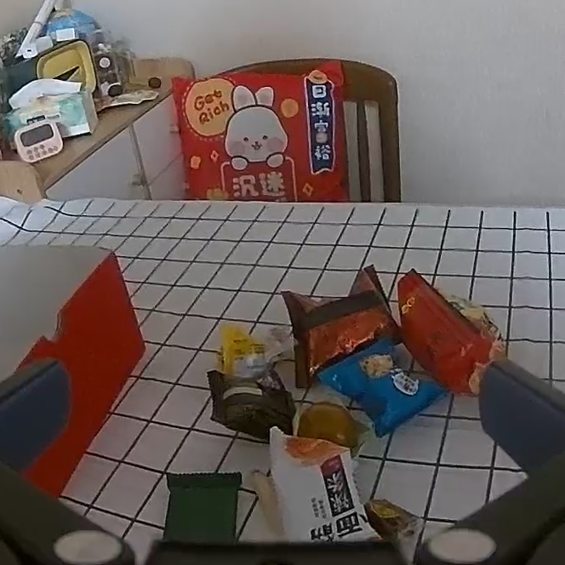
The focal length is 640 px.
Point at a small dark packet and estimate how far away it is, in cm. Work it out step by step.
Position in the image: (331, 331)
Edge pixels: (296, 339), (390, 310)
Apparent size = sqrt((390 - 296)^2 + (339 - 310)^2) = 98 px
Actual size ≈ 7.8 cm
Depth = focal length * actual size / apparent size = 640 * 7.8 / 98 = 50.9 cm
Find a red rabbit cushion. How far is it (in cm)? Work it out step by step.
Position in the image: (259, 135)
Edge pixels: (180, 136), (344, 131)
Apparent size = sqrt((344 - 180)^2 + (136 - 131)^2) = 164 px
Actual size ≈ 33.6 cm
Depth = focal length * actual size / apparent size = 640 * 33.6 / 164 = 131.1 cm
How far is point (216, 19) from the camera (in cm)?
132.7
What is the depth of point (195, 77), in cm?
140.8
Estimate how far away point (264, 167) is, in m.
1.262
